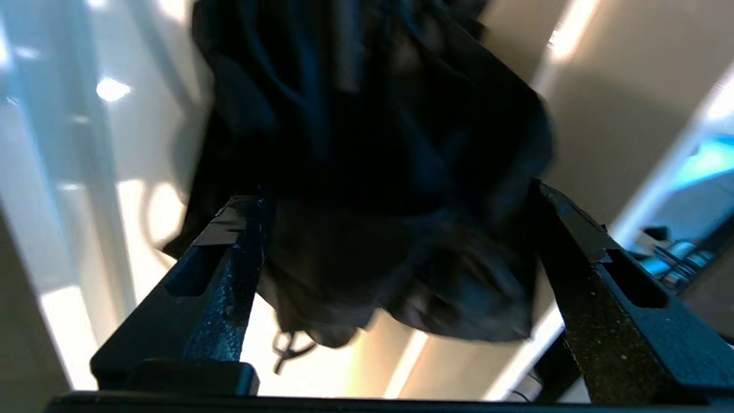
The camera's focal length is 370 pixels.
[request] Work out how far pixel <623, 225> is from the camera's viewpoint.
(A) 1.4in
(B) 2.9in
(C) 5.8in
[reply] (C) 5.8in
